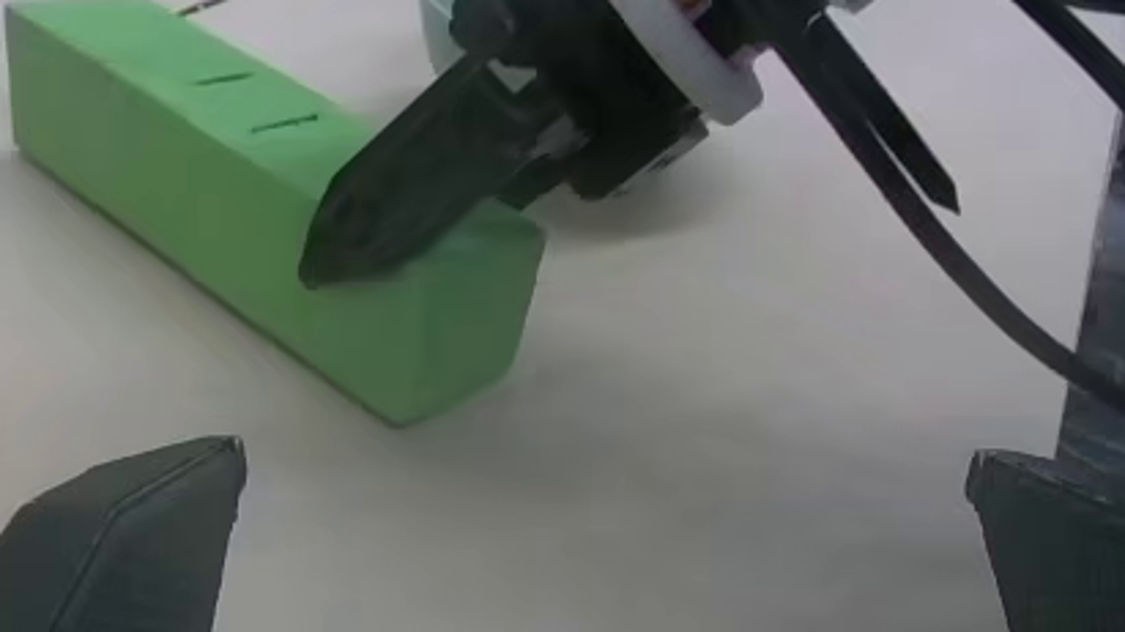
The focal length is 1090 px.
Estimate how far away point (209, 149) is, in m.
0.28
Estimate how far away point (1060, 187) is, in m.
0.48
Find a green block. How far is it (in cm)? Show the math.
Location: (162, 124)
Opposite edges: (203, 282), (314, 94)
Size in the image = √((314 − 203)² + (282 − 94)²) = 218 px
True size ≈ 6.1 cm
Depth = focal length × true size ÷ size in the image = 1090 × 6.1 ÷ 218 = 30.5 cm
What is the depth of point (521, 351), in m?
0.31
